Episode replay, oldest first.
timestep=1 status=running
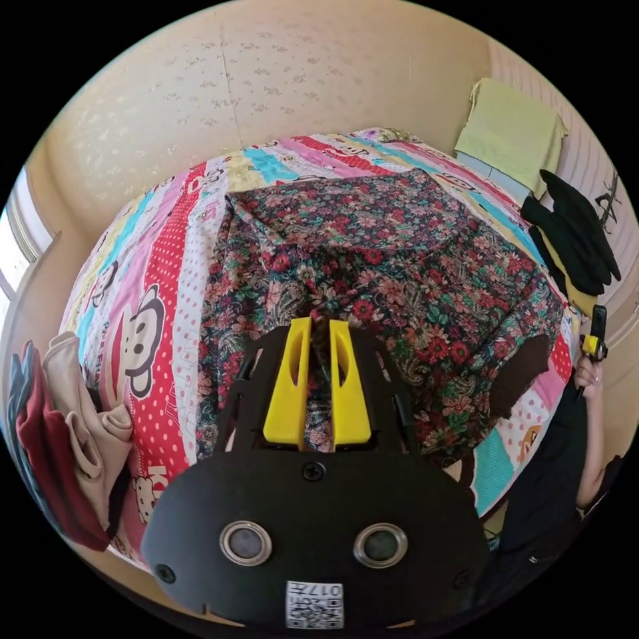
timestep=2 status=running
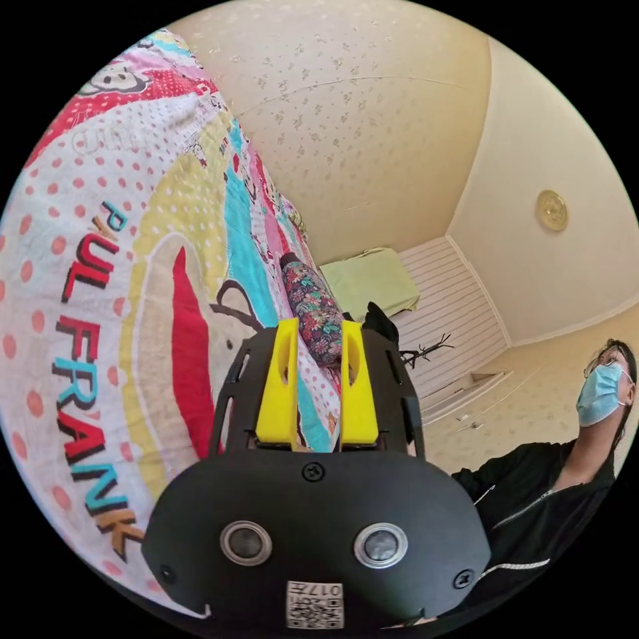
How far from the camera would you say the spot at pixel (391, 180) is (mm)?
1365
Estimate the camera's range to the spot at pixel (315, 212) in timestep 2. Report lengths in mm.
1507
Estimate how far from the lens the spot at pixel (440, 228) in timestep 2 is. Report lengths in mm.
2187
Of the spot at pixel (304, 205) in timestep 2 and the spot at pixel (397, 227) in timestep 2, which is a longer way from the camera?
spot at pixel (397, 227) in timestep 2
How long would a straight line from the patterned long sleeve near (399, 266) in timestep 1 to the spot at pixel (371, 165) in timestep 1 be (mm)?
570
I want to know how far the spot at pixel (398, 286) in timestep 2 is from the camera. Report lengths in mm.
2174
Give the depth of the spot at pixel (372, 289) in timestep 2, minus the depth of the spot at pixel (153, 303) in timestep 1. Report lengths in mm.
1934
